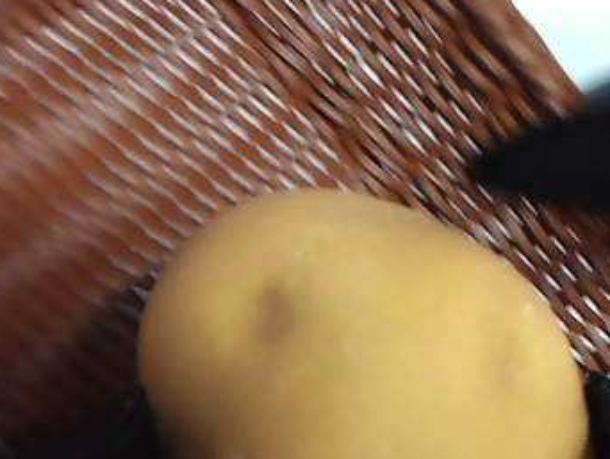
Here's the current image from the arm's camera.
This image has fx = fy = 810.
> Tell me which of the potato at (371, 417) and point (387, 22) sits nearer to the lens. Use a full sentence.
Of the potato at (371, 417) and point (387, 22), the one in front from the camera's view is the potato at (371, 417).
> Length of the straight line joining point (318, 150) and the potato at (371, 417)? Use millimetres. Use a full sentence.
Going straight from point (318, 150) to the potato at (371, 417) covers 137 millimetres.
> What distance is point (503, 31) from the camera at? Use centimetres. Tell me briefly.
Point (503, 31) lies at roughly 19.6 centimetres from the camera.
